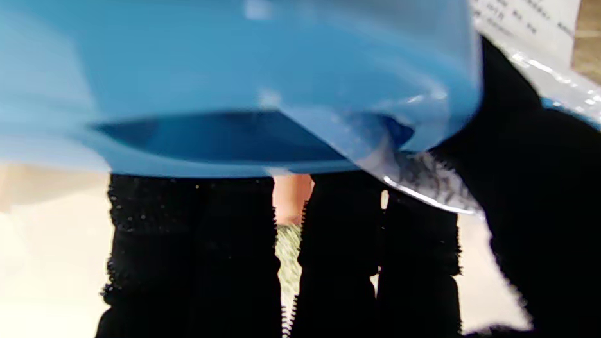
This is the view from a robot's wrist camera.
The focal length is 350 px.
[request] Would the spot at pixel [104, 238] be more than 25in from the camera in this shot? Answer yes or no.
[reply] no
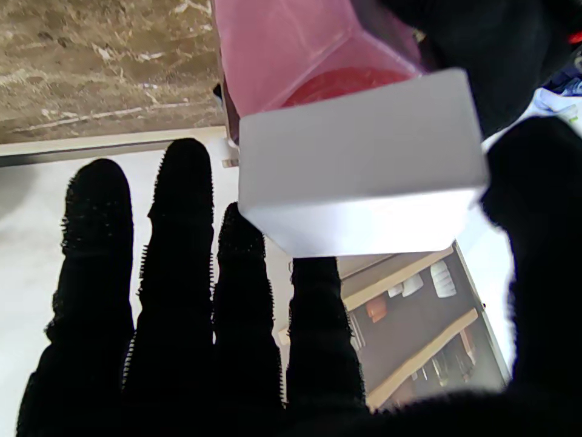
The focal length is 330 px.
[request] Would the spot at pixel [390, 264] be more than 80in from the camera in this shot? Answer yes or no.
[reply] no
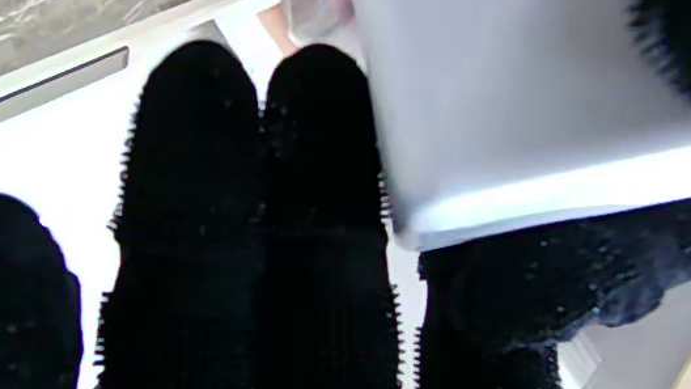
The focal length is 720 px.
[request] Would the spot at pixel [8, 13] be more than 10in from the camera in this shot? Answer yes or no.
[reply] yes
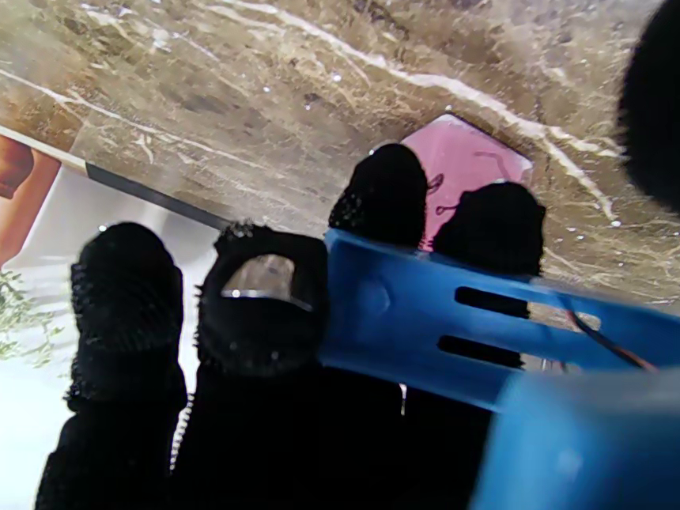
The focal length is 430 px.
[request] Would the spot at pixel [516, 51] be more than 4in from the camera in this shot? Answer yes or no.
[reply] yes
